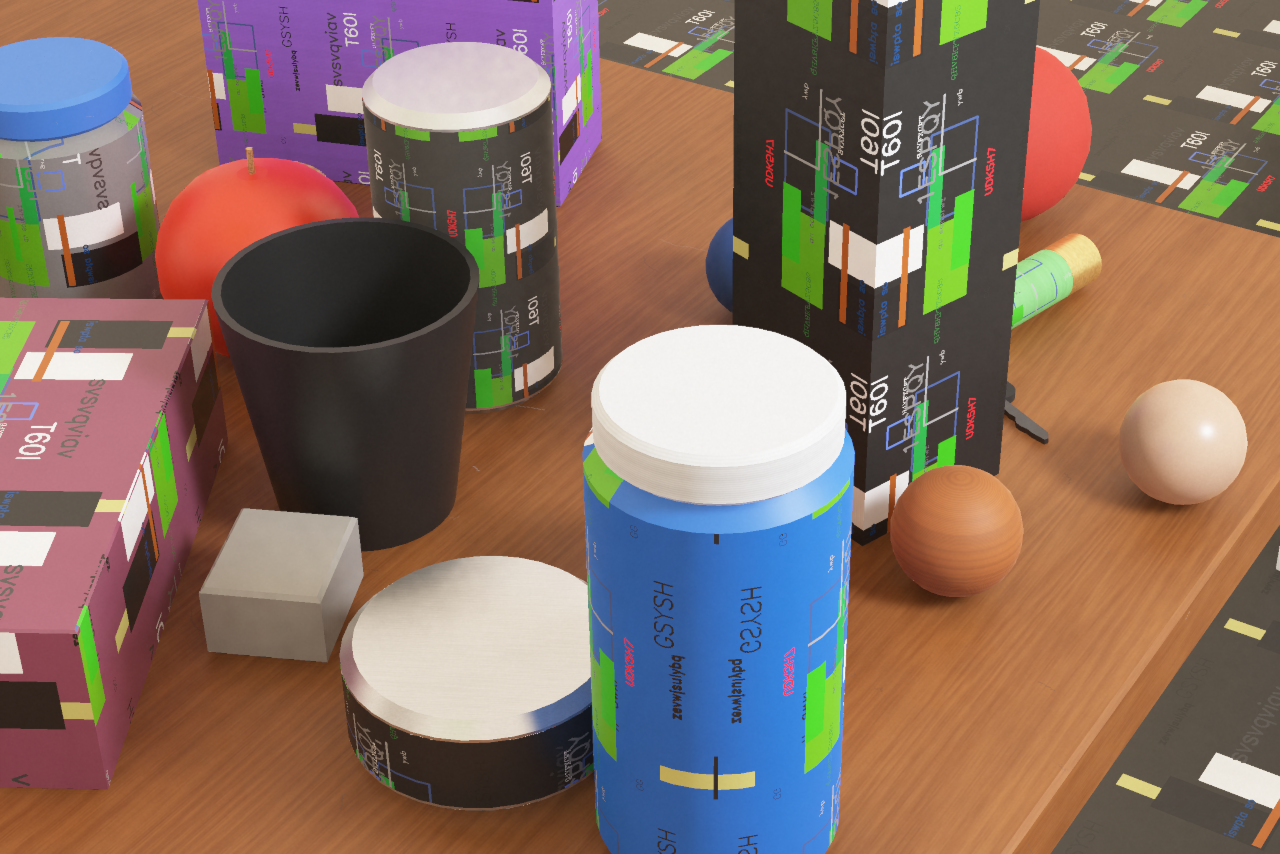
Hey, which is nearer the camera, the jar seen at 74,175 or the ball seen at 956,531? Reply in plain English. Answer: Between the jar seen at 74,175 and the ball seen at 956,531, the lens is nearest to the ball.
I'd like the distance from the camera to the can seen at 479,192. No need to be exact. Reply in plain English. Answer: In camera coordinates, the can seen at 479,192 has a depth of 79 centimetres.
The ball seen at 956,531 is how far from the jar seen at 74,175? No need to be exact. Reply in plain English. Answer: The straight-line distance between the jar seen at 74,175 and the ball seen at 956,531 is 36 centimetres.
